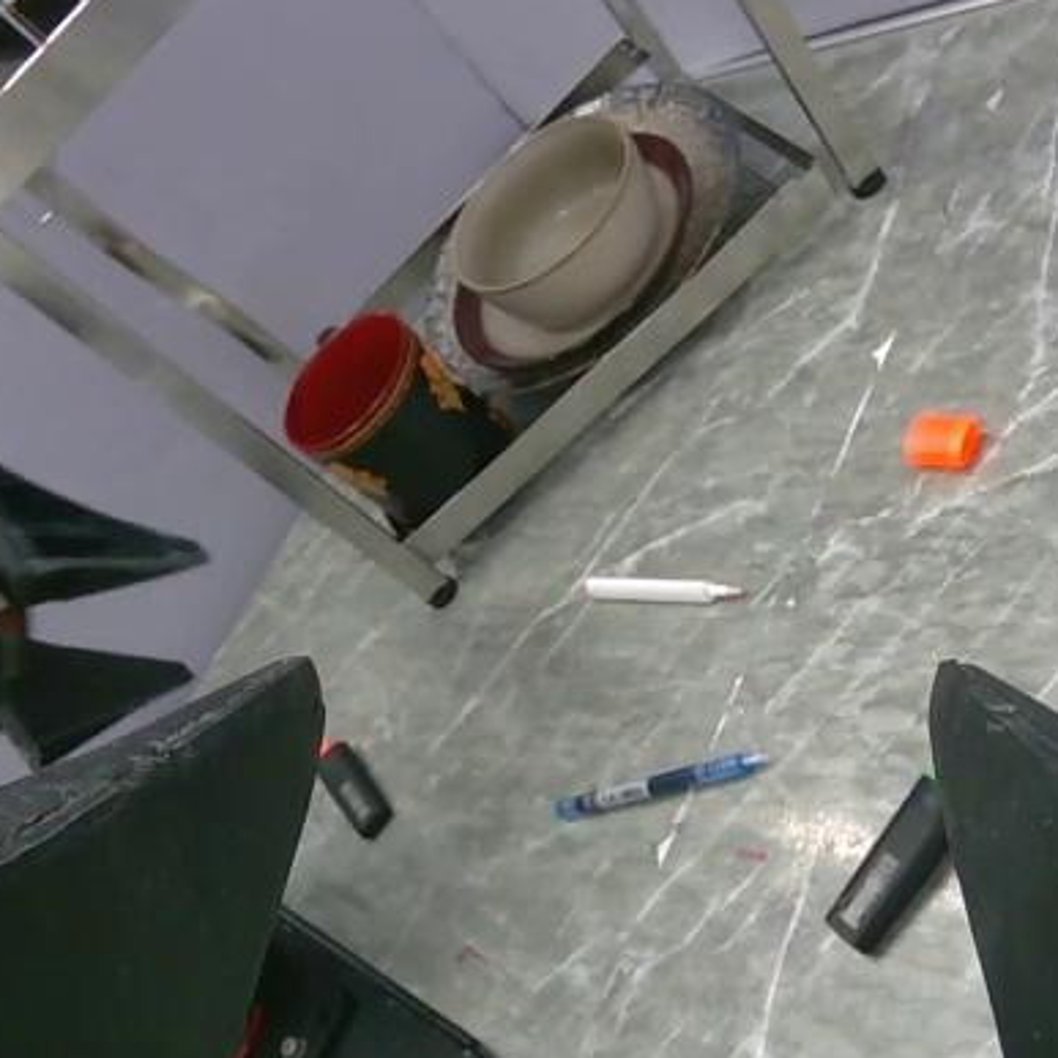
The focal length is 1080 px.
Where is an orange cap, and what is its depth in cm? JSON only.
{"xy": [939, 438], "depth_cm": 53.0}
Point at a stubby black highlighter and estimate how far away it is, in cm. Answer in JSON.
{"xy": [906, 854], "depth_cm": 42.9}
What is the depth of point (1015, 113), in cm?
64.6
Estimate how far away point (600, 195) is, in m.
0.745
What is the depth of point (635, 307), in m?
0.696
